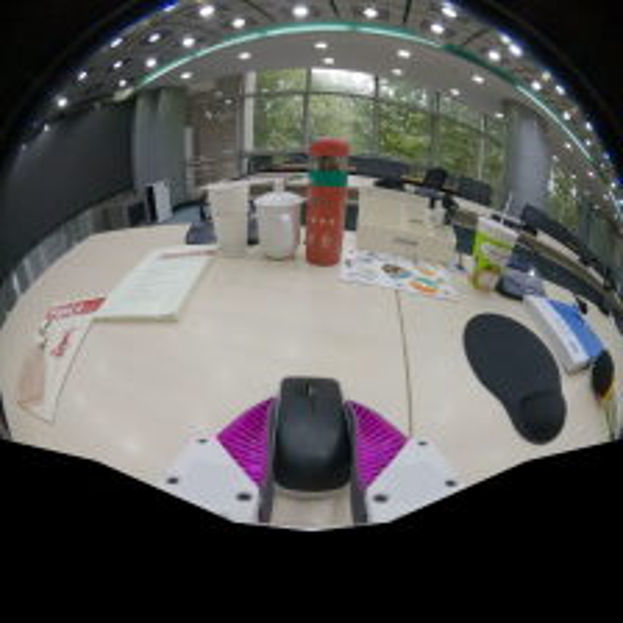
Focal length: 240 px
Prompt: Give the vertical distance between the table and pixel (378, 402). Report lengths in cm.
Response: Approximately 0.0 cm

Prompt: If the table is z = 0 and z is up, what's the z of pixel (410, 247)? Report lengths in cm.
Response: Approximately 2.5 cm

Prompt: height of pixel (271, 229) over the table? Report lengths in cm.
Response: Approximately 6.3 cm

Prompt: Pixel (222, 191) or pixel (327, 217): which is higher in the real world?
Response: Pixel (222, 191)

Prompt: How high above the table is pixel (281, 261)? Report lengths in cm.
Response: Approximately 0.0 cm

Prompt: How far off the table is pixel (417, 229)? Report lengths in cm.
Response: Approximately 5.8 cm

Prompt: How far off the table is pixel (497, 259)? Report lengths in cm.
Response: Approximately 8.2 cm

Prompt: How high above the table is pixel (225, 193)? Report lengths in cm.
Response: Approximately 12.9 cm

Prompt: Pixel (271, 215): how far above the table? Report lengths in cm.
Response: Approximately 8.9 cm

